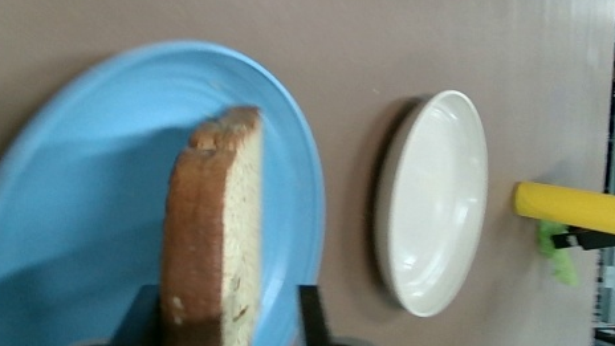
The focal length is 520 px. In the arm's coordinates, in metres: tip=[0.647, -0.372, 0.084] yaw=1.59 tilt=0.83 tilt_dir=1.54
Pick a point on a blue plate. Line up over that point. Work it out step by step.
Blue plate: at (62, 245)
Going straight down, the gripper lands at: (95, 248)
Gap right in the image ≈ -0.015 m
Gap up in the image ≈ 0.006 m
Image right, in the arm's axes = (cos(yaw), sin(yaw)) = (cos(1.59), sin(1.59)) = (-0.019, 1.000)
Image up, in the arm's axes = (-sin(yaw), cos(yaw)) = (-1.000, -0.019)
Move = gap right * image right + gap up * image up = -0.015 * (-0.019, 1.000) + 0.006 * (-1.000, -0.019) = (-0.006, -0.015) m
Target = tip + move = (0.647, -0.372) + (-0.006, -0.015) = (0.641, -0.387) m
Length of the move = sqrt((-0.006)^2 + (-0.015)^2) = 0.016 m
Lined up already (within 0.02 m)? 0.016 < 0.02, so yes
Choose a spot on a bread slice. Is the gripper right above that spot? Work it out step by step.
Bread slice: at (212, 224)
Going straight down, the gripper lands at: (95, 248)
Gap right in the image ≈ -0.019 m, after correcting for the viewing angle (in raw pixels, the point is right of the landing spot)
Gap up in the image ≈ 0.038 m
Image right, in the arm's axes = (cos(yaw), sin(yaw)) = (cos(1.59), sin(1.59)) = (-0.019, 1.000)
Image up, in the arm's axes = (-sin(yaw), cos(yaw)) = (-1.000, -0.019)
Move = gap right * image right + gap up * image up = -0.019 * (-0.019, 1.000) + 0.038 * (-1.000, -0.019) = (-0.038, -0.020) m
Target = tip + move = (0.647, -0.372) + (-0.038, -0.020) = (0.609, -0.392) m
Length of the move = sqrt((-0.038)^2 + (-0.020)^2) = 0.043 m
Lined up (within 0.02 m)? 0.043 >= 0.02, so no
